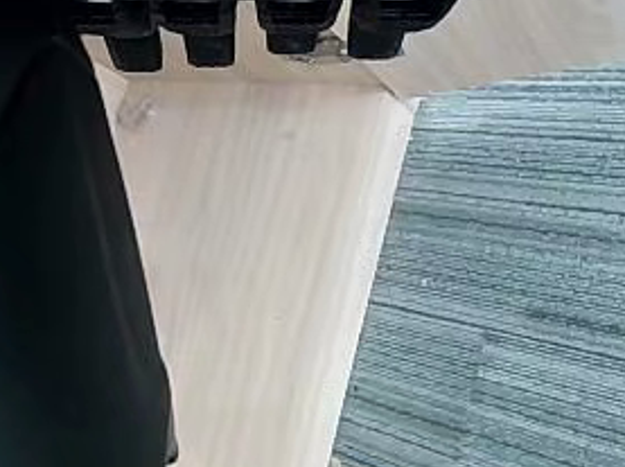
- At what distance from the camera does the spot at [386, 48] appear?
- 5.3 inches.
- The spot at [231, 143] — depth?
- 28.7 inches.
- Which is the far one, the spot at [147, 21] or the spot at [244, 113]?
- The spot at [244, 113].
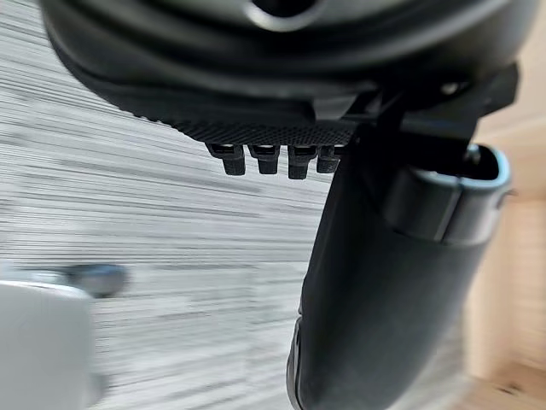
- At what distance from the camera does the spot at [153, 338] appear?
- 21.3 inches.
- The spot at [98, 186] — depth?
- 20.1 inches.
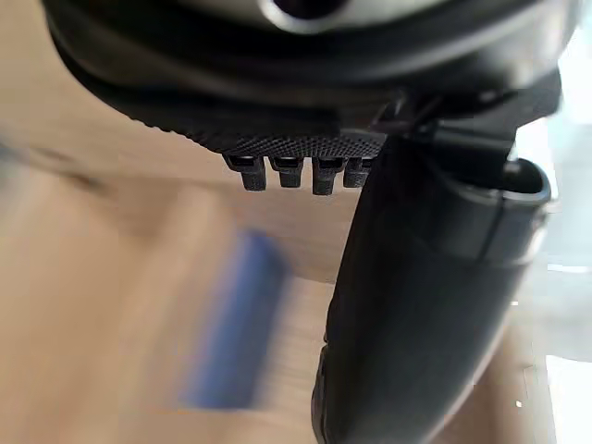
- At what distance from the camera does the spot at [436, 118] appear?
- 1.8 inches.
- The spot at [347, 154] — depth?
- 3.3 inches.
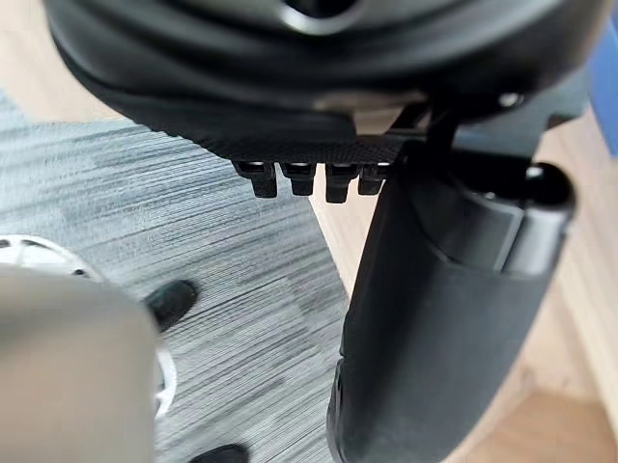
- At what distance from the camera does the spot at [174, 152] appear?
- 22.4 inches.
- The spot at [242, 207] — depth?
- 23.8 inches.
